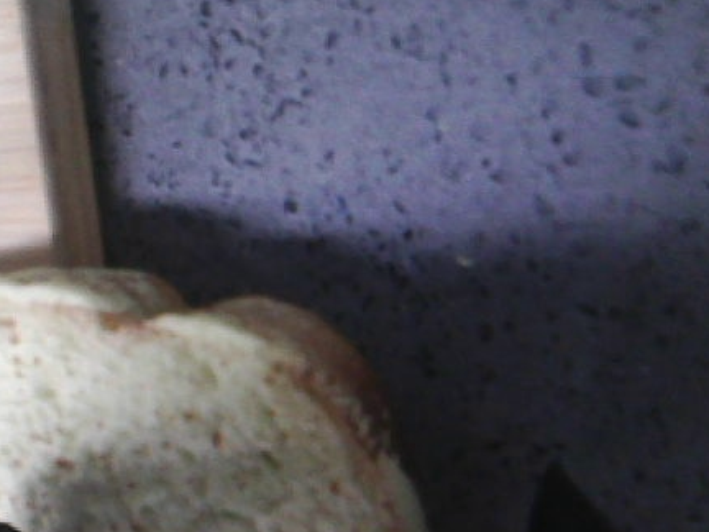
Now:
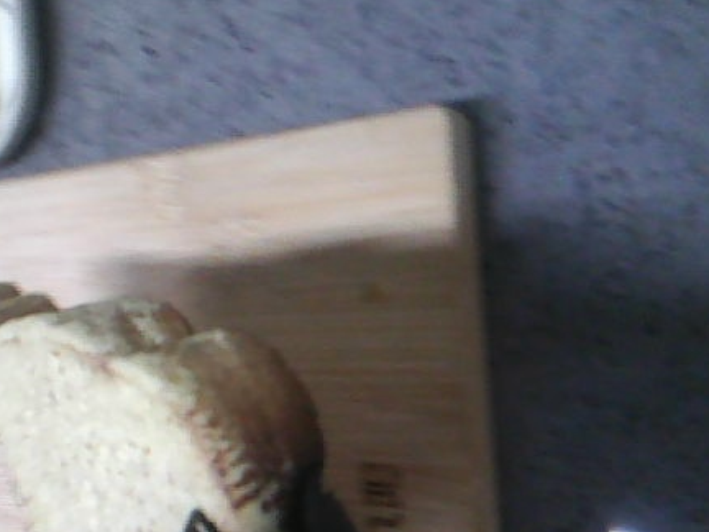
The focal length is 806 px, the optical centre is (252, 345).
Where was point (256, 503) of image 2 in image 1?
moved
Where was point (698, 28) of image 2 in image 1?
out of view
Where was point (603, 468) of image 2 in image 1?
hidden
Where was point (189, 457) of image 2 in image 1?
out of view
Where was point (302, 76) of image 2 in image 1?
out of view
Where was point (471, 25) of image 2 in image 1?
out of view
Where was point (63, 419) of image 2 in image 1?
out of view
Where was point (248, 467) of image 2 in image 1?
moved
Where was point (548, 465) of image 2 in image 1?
hidden
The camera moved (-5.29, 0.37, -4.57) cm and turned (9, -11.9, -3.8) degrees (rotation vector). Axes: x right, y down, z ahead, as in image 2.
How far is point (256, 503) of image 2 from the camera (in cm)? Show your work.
Same point in image 1: it moved, so can't triangulate
Estimated depth ≈ 10.2 cm
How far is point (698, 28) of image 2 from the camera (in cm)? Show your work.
Same point in image 1: out of view, so can't triangulate
Estimated depth ≈ 17.8 cm
